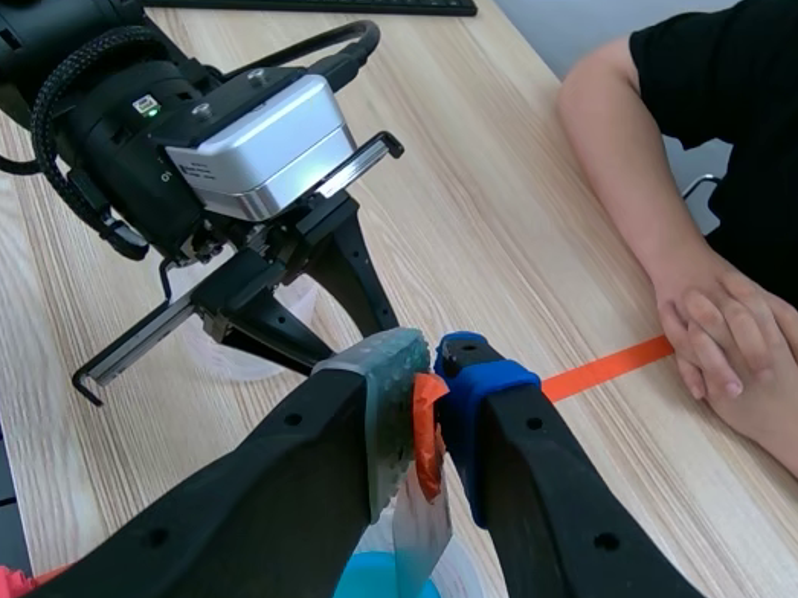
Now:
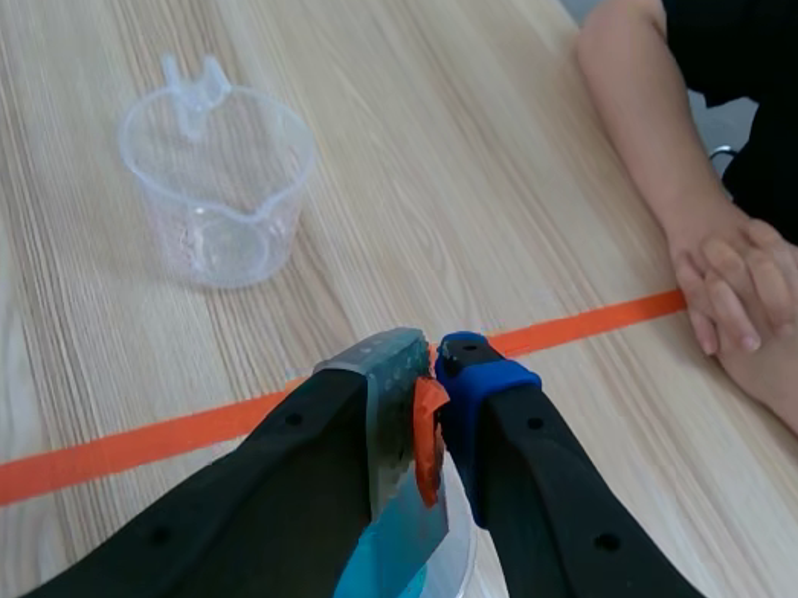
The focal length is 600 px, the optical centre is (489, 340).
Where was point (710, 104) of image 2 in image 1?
[686, 147]
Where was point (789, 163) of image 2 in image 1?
[764, 206]
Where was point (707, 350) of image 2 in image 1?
[696, 394]
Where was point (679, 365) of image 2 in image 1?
[671, 409]
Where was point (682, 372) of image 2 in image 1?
[674, 416]
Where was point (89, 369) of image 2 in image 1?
[137, 468]
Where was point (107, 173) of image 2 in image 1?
[138, 279]
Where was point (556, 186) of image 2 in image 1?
[546, 245]
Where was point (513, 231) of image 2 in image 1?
[508, 294]
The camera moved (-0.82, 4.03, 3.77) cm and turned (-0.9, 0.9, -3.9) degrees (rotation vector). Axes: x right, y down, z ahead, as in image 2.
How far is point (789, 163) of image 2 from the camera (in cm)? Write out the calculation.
In image 1: (764, 206)
Lens distortion: small
Without the rotation = (764, 206) rotated by (0.9, -0.9, 3.9) degrees = (762, 216)
Parallax in y = 216 - 163 = 53 px
Pixels from centre = 216 - 340 = -124 px
Depth = (focal length * move down - pixels from centre * move ahead) / parallax = (600 * 4.03 - (-124) * 3.77) / 53 = (2418 - (-467.48)) / 53 = 2885.48 / 53 = 54.4 cm
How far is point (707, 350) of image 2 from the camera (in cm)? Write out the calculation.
In image 1: (696, 394)
Lens distortion: small
Without the rotation = (696, 394) rotated by (0.9, -0.9, 3.9) degrees = (681, 398)
Parallax in y = 398 - 350 = 48 px
Pixels from centre = 398 - 340 = 58 px
Depth = (focal length * move down - pixels from centre * move ahead) / parallax = (600 * 4.03 - 58 * 3.77) / 48 = (2418 - 218.66) / 48 = 2199.34 / 48 = 45.8 cm
